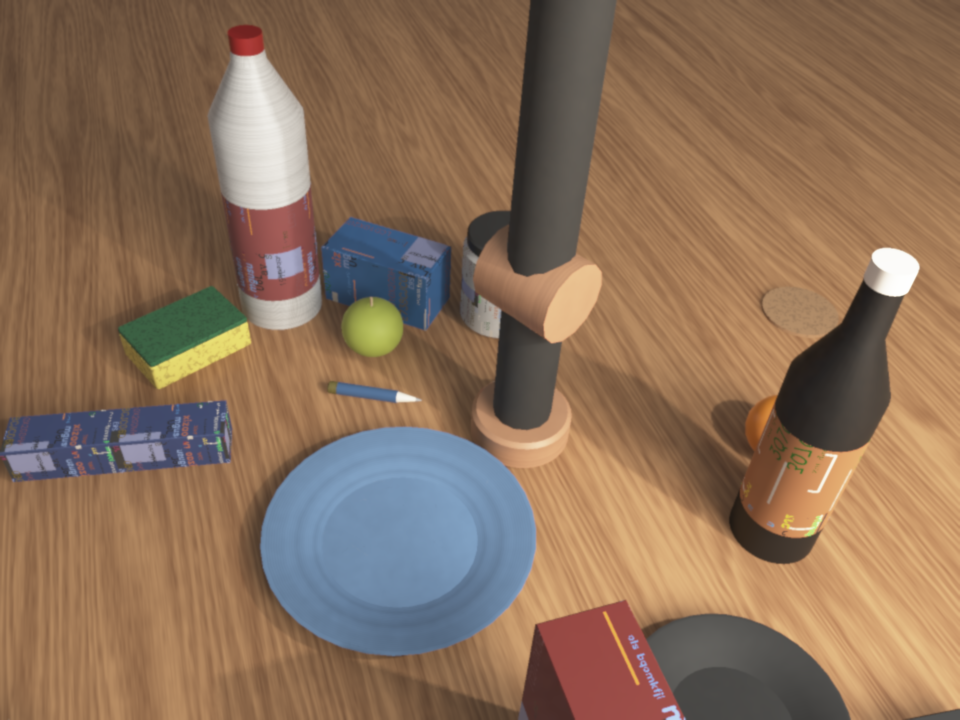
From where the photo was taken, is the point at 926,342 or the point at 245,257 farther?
the point at 926,342

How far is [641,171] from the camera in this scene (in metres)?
1.232

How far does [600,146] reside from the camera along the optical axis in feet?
4.187

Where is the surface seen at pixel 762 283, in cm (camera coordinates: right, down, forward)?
(33.9, -9.2, 106.0)

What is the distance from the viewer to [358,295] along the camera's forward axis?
97.5 centimetres

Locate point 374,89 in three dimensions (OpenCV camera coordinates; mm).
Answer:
(-163, -419, 1368)

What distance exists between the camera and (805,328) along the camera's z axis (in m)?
0.998

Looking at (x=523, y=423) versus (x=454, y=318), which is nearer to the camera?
(x=523, y=423)

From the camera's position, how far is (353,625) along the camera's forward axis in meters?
0.695

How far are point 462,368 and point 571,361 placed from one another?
0.386 ft

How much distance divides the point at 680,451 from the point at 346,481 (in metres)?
0.322

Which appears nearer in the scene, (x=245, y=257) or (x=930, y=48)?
(x=245, y=257)

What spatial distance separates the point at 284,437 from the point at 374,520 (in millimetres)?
135

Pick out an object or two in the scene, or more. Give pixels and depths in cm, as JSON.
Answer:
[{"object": "box", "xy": [117, 440], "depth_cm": 78.3}, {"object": "sponge", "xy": [184, 336], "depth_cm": 88.9}]

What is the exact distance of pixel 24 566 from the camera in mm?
733

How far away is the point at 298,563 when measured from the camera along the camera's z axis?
73.5 cm

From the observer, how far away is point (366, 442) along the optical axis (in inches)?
32.60

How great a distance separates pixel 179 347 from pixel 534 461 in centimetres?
36.9
